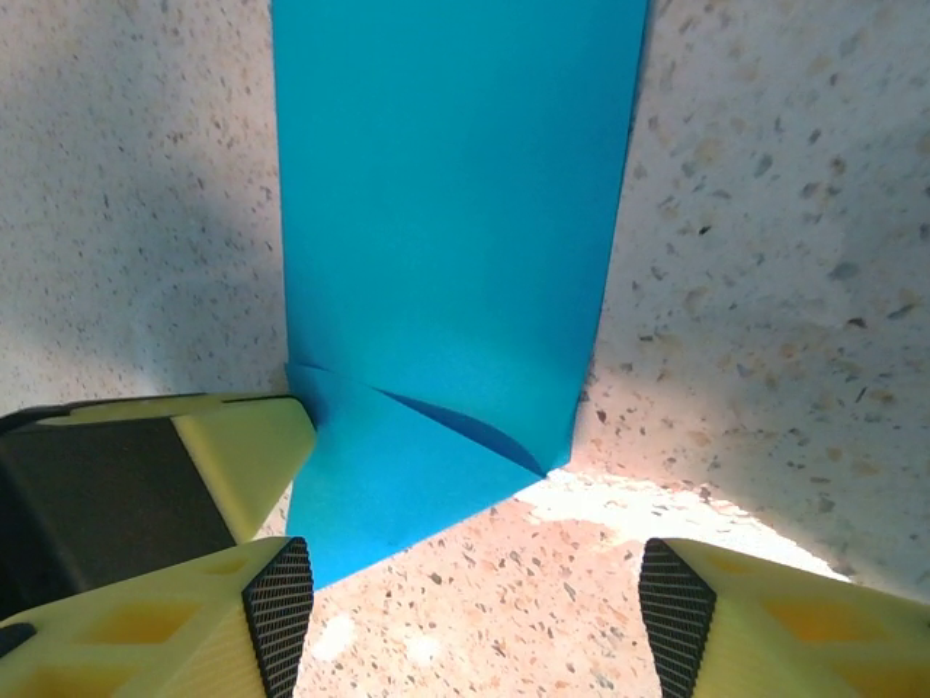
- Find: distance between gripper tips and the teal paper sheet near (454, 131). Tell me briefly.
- The teal paper sheet near (454, 131) lies roughly 8.8cm from the fingertips.
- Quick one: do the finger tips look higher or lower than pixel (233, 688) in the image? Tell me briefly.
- In the image, the finger tips appear higher than pixel (233, 688).
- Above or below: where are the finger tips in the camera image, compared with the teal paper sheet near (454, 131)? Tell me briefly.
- The finger tips appear below the teal paper sheet near (454, 131) in the camera image.
